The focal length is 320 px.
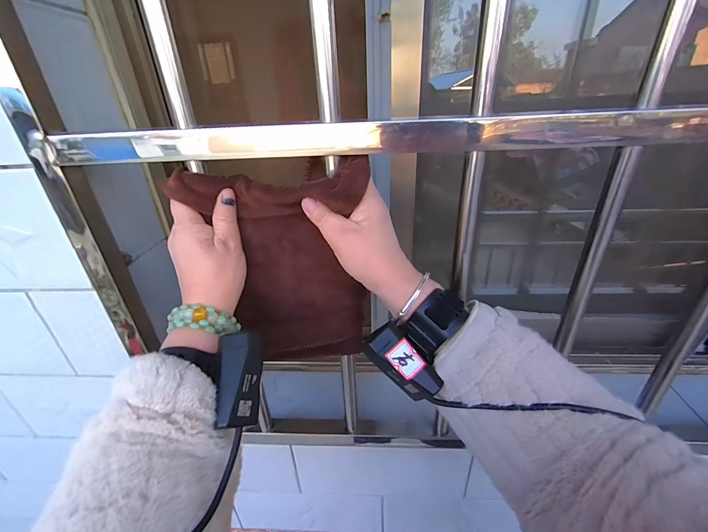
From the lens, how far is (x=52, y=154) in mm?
287

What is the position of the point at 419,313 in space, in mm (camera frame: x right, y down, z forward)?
(57, 42, 281)

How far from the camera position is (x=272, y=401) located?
1.757ft

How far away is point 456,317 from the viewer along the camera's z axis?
0.27 metres

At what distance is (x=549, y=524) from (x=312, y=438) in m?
0.31

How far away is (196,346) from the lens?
0.26 m

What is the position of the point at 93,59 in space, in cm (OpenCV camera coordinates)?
(-29.3, -23.2, 36.0)

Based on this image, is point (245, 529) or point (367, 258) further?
point (245, 529)

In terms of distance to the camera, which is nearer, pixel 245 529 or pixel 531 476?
pixel 531 476

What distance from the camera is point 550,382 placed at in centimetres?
25.3

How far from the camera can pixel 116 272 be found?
0.35 metres

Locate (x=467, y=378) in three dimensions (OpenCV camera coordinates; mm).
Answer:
(91, 90, 256)

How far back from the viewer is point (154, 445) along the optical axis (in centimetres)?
21.0

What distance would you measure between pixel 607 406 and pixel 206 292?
1.125ft

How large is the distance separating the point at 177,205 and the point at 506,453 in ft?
1.13

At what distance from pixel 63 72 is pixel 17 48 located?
0.08 meters

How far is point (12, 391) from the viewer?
0.45 metres

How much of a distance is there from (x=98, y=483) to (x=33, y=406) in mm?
412

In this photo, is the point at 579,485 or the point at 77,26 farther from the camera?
the point at 77,26

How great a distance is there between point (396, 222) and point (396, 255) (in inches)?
8.53

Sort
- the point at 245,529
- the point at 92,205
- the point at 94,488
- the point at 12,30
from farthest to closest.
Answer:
1. the point at 245,529
2. the point at 92,205
3. the point at 12,30
4. the point at 94,488

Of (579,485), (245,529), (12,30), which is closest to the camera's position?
(579,485)

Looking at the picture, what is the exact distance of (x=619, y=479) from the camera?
209mm
